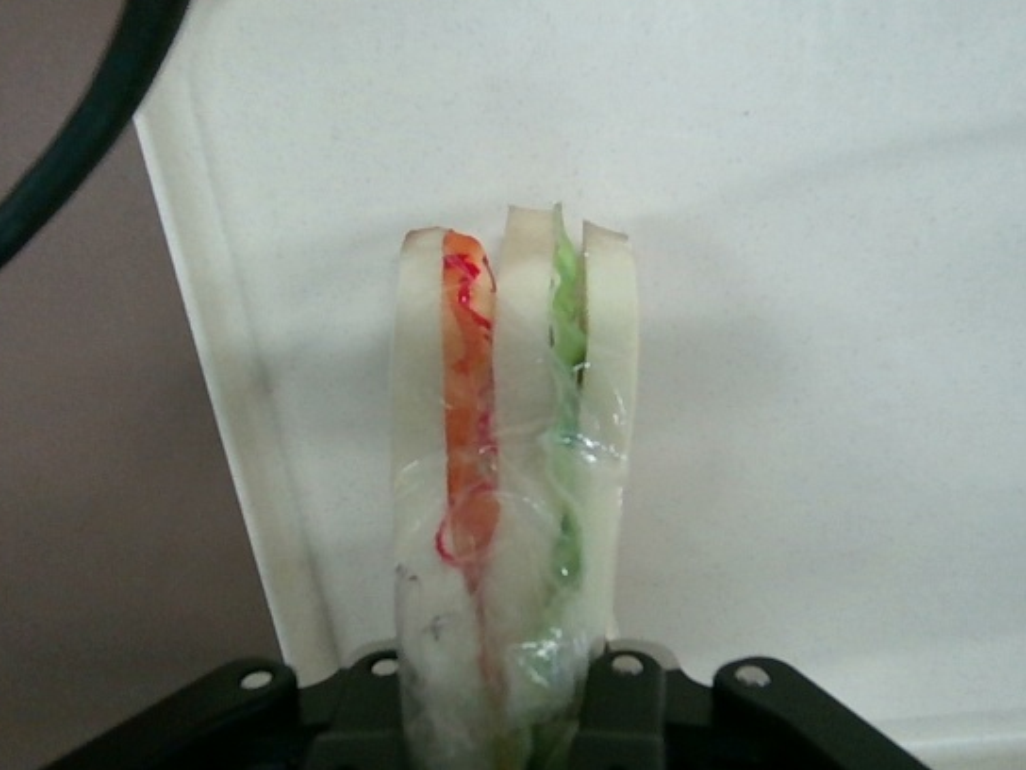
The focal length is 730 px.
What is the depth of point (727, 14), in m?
0.185
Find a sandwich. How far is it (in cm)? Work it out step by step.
Location: (510, 478)
Endpoints: (395, 511), (621, 511)
Size in the image = 621 - 395 = 226 px
Physical size ≈ 4.2 cm
Depth = focal length * physical size / size in the image = 730 * 4.2 / 226 = 13.6 cm
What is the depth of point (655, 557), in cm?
22.1
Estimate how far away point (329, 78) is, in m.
0.194
